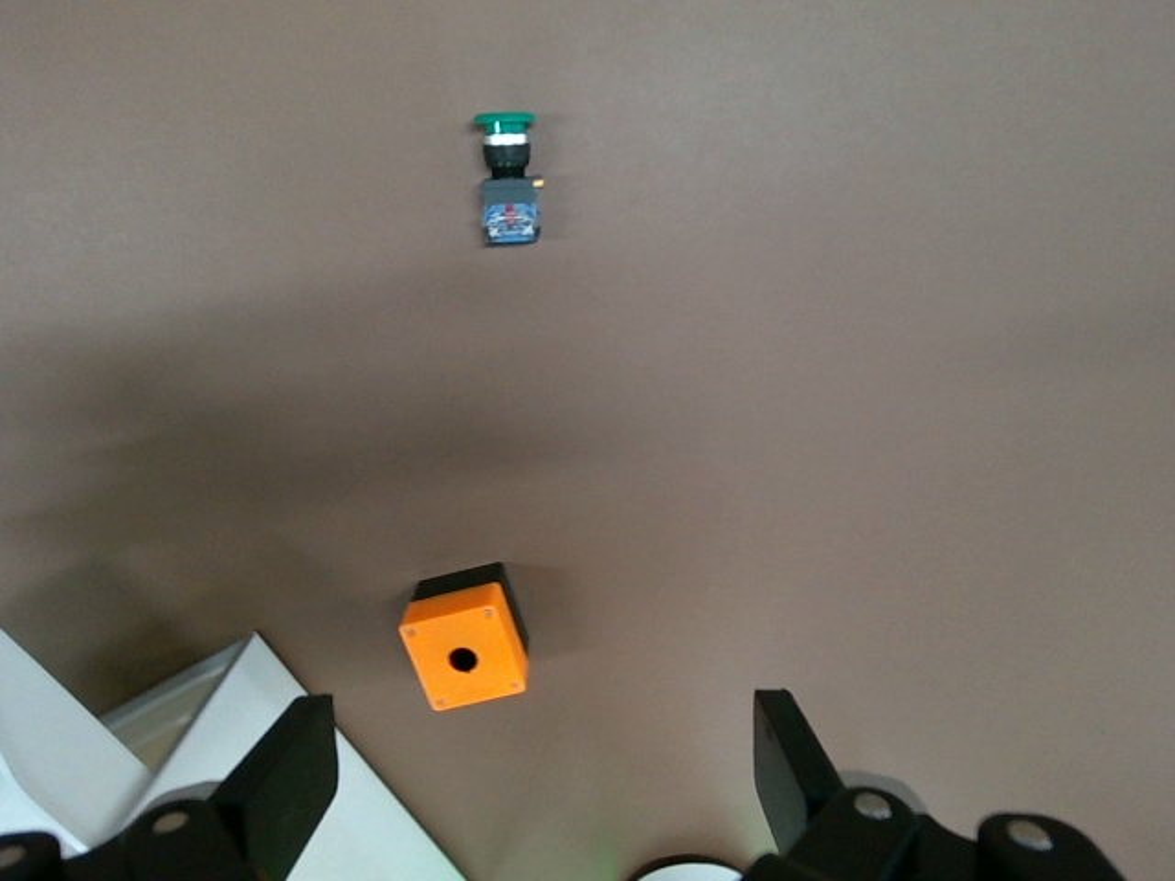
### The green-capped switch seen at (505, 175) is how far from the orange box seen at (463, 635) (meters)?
0.315 meters or so.

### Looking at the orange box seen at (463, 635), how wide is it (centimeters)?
Looks like 8.5 centimeters.

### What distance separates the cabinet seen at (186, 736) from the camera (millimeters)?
457 millimeters or so.

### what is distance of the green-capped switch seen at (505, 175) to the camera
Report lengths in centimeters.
The green-capped switch seen at (505, 175) sits about 44.5 centimeters away.

